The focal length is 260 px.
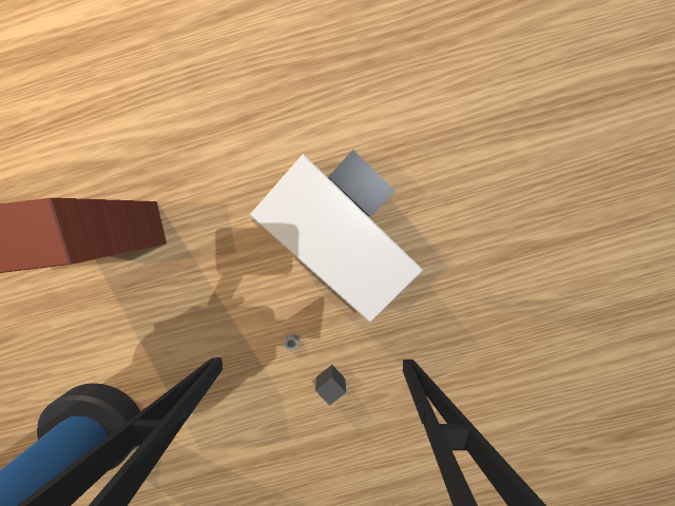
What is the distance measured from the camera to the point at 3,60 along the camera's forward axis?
0.213 m

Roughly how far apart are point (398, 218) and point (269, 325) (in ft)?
0.532

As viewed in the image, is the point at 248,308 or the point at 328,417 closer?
the point at 248,308

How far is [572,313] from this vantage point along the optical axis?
26.2 centimetres

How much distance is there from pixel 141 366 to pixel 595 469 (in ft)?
1.669

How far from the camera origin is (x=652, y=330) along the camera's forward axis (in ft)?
0.874

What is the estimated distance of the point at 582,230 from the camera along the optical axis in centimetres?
24.7

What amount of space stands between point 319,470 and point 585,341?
315mm

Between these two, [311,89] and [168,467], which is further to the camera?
[168,467]

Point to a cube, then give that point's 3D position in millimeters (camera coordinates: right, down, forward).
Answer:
[330,385], at (-7, 126, 247)

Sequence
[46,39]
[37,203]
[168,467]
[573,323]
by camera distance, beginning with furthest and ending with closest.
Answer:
1. [168,467]
2. [573,323]
3. [46,39]
4. [37,203]

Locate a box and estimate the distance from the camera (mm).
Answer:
[74,231], 157 mm

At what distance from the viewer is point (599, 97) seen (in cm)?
22.7

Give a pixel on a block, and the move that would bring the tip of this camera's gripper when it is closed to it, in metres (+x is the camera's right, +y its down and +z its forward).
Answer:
(335,239), offset (0.008, -0.051, 0.106)

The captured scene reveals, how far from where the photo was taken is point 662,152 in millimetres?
236

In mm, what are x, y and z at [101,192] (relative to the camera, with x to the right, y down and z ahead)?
(-211, -54, 233)

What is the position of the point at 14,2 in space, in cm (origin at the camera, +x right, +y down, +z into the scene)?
(-25.7, -19.9, 20.7)

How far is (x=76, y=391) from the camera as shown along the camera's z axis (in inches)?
9.96

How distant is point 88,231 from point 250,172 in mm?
120

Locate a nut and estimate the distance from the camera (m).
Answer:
[290, 345], 0.259 m

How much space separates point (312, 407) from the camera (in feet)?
0.900
